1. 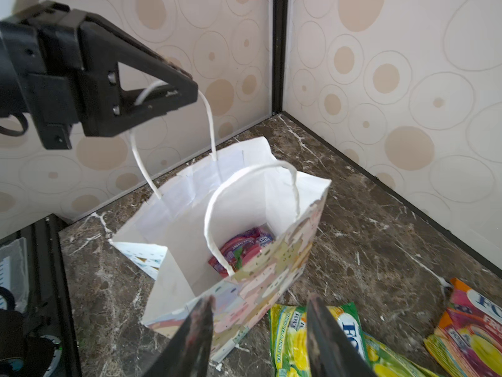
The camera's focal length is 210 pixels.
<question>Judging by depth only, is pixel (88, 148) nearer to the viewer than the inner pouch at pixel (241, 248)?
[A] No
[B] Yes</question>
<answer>A</answer>
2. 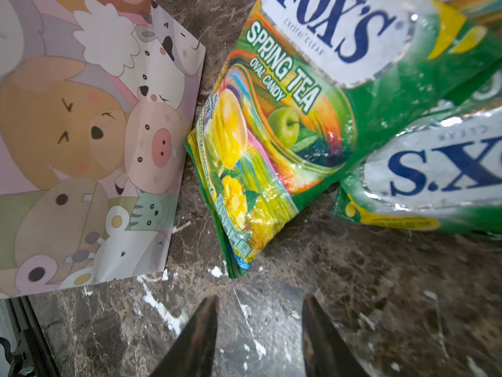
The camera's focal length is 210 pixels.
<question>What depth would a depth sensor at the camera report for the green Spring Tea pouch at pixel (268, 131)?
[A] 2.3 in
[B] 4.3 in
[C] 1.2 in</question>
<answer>B</answer>
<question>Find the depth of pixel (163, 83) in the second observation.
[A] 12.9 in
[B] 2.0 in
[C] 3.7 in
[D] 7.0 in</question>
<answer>D</answer>
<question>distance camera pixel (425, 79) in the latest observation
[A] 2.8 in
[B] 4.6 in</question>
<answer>A</answer>
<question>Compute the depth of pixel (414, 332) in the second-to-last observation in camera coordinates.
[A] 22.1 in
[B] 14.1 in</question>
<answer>B</answer>
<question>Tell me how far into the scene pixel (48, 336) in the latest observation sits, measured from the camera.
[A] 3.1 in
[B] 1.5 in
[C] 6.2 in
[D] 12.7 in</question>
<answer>D</answer>
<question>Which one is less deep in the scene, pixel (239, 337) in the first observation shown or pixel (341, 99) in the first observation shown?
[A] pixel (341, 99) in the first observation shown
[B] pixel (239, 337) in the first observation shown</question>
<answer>B</answer>
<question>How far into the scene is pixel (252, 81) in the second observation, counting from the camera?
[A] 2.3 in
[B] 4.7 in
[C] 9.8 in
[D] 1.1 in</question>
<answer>B</answer>
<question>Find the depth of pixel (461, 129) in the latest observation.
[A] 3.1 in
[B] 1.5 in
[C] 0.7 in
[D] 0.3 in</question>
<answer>A</answer>
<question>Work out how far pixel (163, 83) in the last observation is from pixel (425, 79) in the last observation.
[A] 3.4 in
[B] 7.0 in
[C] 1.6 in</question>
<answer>B</answer>
